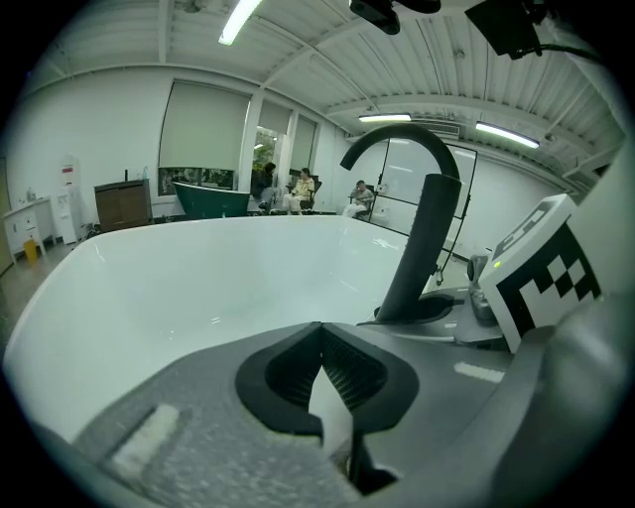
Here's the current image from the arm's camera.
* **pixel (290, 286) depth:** 878 millimeters.
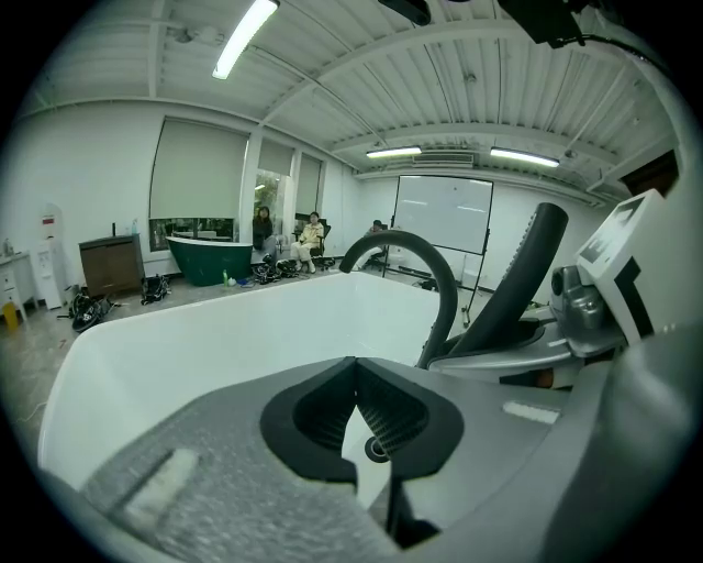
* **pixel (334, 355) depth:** 1014 millimeters.
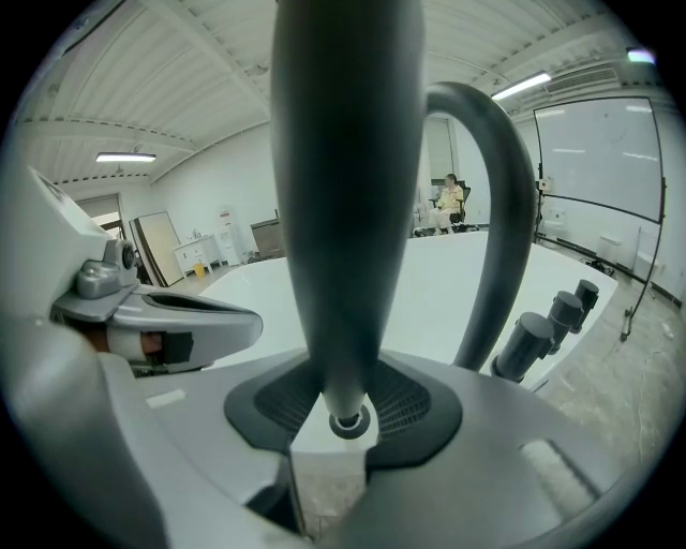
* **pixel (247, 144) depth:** 2429 millimeters.
